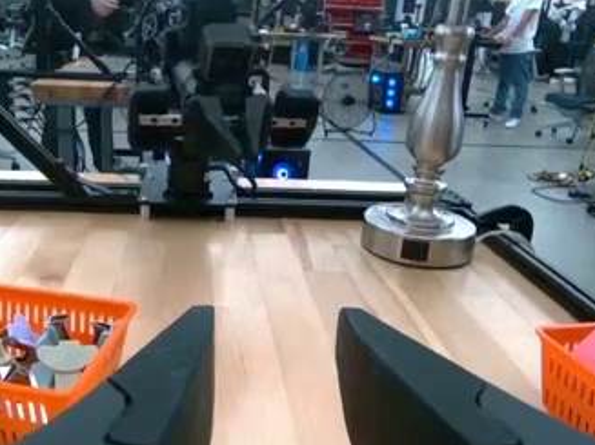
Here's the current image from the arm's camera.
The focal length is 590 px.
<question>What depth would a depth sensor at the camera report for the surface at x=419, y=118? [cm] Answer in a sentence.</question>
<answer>By my estimate, the surface at x=419, y=118 is 67.4 centimetres from the camera.</answer>
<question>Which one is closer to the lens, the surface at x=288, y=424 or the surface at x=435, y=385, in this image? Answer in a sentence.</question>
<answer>In this photo, of the surface at x=288, y=424 and the surface at x=435, y=385, the one closer to the camera is the surface at x=435, y=385.</answer>
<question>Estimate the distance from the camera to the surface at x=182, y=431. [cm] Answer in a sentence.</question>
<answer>The camera is separated from the surface at x=182, y=431 by 7.2 centimetres.</answer>
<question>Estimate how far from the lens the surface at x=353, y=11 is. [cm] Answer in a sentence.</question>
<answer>The distance between the lens and the surface at x=353, y=11 is 448.9 centimetres.</answer>
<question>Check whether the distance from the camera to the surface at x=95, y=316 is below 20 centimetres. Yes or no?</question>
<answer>no</answer>
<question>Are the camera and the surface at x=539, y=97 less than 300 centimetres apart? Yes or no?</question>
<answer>no</answer>
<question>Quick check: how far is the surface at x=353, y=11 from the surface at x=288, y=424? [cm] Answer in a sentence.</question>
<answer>The surface at x=353, y=11 and the surface at x=288, y=424 sit about 445.8 centimetres from each other.</answer>
